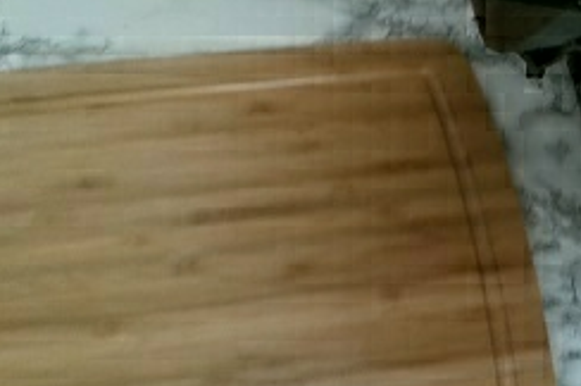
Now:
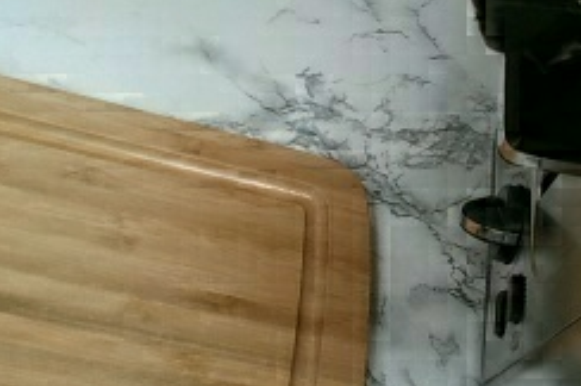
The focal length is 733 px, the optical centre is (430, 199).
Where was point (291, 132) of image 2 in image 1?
[385, 28]
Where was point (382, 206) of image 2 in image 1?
[474, 61]
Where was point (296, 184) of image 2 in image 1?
[410, 65]
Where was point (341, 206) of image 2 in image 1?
[449, 71]
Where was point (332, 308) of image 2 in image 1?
[472, 146]
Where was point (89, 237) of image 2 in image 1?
[285, 150]
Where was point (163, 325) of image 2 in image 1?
[362, 193]
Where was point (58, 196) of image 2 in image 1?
[251, 129]
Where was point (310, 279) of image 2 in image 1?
[449, 131]
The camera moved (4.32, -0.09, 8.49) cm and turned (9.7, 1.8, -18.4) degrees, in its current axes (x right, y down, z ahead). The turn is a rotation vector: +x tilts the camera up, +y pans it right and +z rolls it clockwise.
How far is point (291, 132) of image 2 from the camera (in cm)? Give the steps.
Match in image 1: (385, 28)
Lens distortion: small
With the camera's turn undone = (385, 28) rotated by (-9.7, -1.8, 18.4) degrees = (399, 144)
Shift in x = 399 - 291 = 108 px
Pixels from centre = 399 - 430 = -31 px
Depth = (focal length · move right - pixels from centre · move ahead) / shift = (733 · 4.32 - (-31) · 8.49) / 108 = (3166.56 - (-263.19)) / 108 = 3429.75 / 108 = 31.8 cm
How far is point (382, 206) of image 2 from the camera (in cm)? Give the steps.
Match in image 1: (474, 61)
Lens distortion: small
With the camera's turn undone = (474, 61) rotated by (-9.7, -1.8, 18.4) degrees = (472, 202)
Shift in x = 472 - 382 = 90 px
Pixels from centre = 472 - 430 = 42 px
Depth = (focal length · move right - pixels from centre · move ahead) / shift = (733 · 4.32 - 42 · 8.49) / 90 = (3166.56 - 356.58) / 90 = 2809.98 / 90 = 31.2 cm
